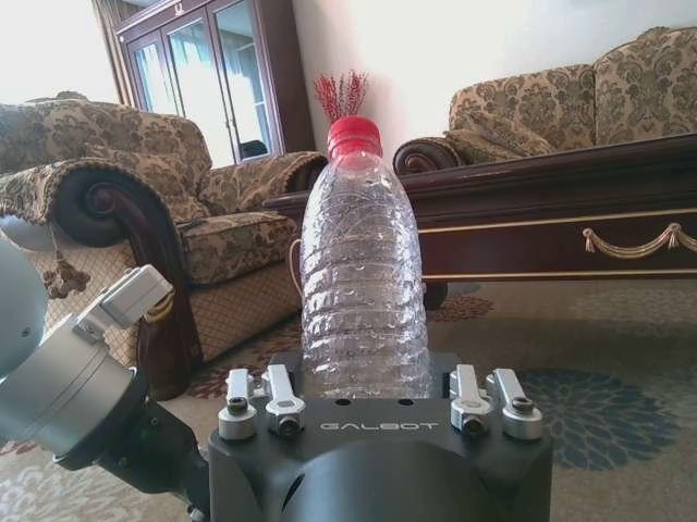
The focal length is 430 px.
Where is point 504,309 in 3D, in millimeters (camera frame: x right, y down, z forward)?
(566, 160, 1491)

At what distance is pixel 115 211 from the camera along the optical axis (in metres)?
1.052

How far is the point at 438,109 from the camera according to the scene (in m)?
2.802

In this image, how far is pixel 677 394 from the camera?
85.1 cm

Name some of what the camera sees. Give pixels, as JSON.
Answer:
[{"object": "bottle", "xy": [363, 283]}]

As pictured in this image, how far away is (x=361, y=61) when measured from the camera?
9.786ft

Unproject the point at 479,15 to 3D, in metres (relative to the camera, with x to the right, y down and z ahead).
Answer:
(0.822, -1.498, 2.547)

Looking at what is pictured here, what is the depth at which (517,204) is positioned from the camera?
2.342 ft

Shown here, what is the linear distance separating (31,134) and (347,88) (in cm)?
208.6

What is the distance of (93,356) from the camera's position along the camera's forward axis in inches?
10.20

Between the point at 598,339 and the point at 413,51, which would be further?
the point at 413,51

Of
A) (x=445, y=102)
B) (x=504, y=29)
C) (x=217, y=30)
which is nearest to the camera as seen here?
(x=504, y=29)

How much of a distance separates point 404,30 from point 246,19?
3.575 feet

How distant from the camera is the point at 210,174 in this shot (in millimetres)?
1989

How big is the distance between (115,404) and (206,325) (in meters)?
1.083

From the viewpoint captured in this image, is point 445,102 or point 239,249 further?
point 445,102

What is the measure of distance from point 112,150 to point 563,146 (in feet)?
6.783

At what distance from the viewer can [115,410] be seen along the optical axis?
25.6cm
